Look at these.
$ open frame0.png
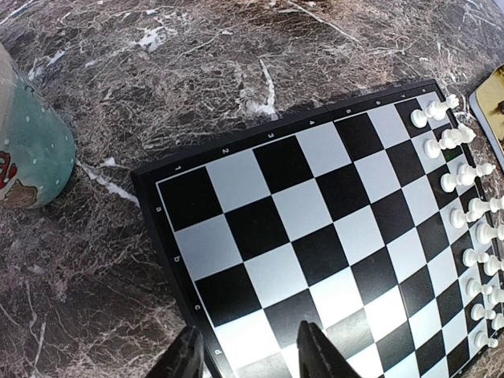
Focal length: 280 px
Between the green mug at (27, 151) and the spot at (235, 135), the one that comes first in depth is the green mug at (27, 151).
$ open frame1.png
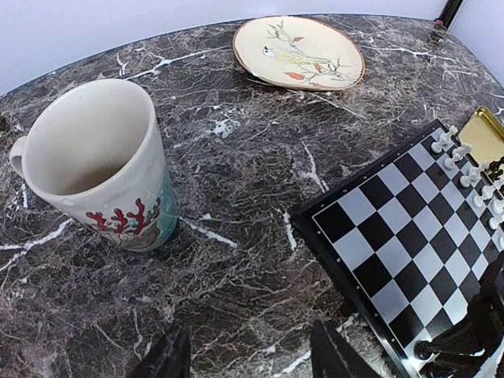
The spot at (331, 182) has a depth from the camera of 29.4cm.
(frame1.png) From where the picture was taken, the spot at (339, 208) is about 26.1cm away.
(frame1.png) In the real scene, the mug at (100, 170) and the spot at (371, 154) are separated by 29.8cm, point to point.
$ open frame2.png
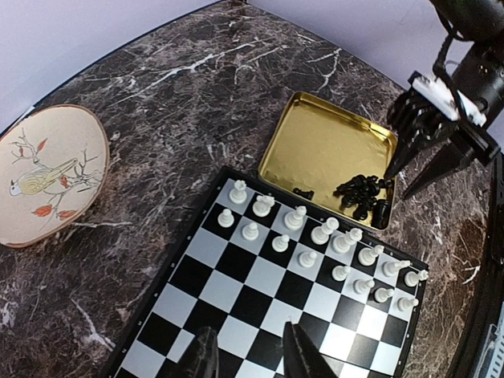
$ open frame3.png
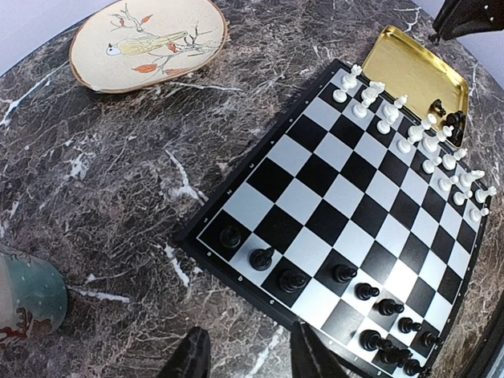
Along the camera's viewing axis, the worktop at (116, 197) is 23.6cm out.
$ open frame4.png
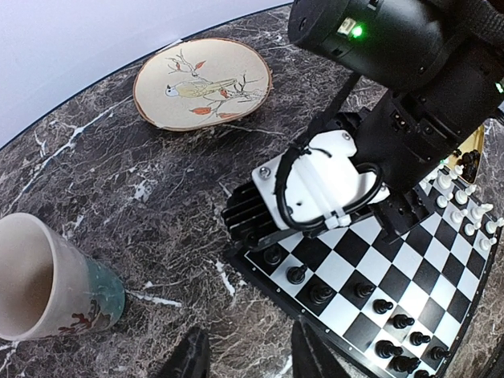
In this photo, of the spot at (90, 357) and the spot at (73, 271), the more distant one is the spot at (90, 357).
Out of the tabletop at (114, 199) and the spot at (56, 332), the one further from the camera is the tabletop at (114, 199).
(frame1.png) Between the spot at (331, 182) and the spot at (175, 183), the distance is 16.8cm.
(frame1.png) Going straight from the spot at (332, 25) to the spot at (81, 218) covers 52.7cm.
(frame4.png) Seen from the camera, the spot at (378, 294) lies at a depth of 24.9cm.
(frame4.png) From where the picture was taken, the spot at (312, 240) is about 27.4cm away.
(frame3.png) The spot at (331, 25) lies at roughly 35.7cm from the camera.
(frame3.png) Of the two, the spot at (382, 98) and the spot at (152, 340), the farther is the spot at (382, 98).
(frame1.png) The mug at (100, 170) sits 21.2cm from the camera.
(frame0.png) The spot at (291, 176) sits 17.5cm from the camera.
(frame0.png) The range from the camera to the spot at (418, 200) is 18.7cm.
